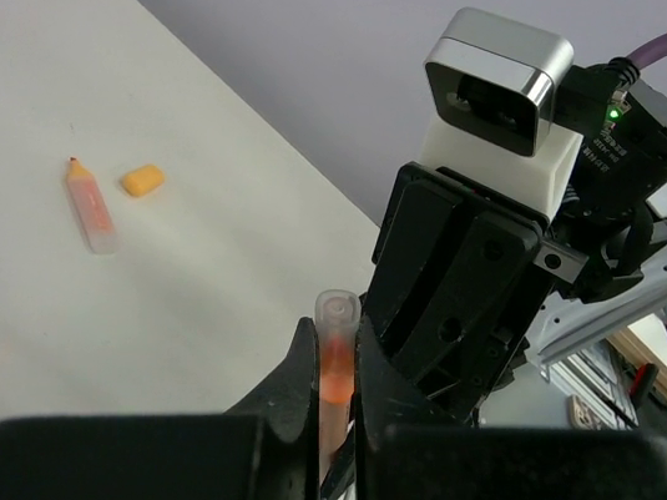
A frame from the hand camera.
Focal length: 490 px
Q: Estimate depth: the spot at x=327, y=87.
A. 1457 mm
B. 209 mm
C. 762 mm
D. 399 mm
A: C. 762 mm
Q: Estimate depth: the spot at x=223, y=82.
A. 494 mm
B. 733 mm
A: B. 733 mm
Q: Estimate depth: the spot at x=521, y=220.
A. 124 mm
B. 88 mm
C. 175 mm
D. 62 mm
A: C. 175 mm
